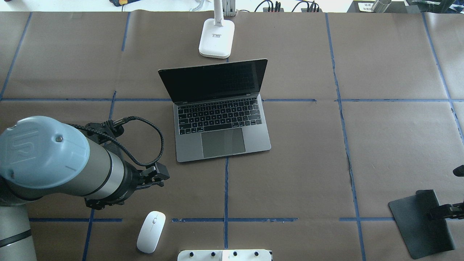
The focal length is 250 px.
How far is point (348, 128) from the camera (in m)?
0.860
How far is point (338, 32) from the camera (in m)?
1.010
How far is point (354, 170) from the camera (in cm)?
81.6
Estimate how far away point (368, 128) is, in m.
0.861
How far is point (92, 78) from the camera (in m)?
0.928
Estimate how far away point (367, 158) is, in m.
0.826
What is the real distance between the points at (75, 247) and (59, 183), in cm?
58.4
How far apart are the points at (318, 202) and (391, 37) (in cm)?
72.1
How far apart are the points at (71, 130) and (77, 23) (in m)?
0.957
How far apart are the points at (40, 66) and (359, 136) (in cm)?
116.7
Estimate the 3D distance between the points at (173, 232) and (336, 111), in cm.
66.7
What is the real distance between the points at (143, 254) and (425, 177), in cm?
89.4
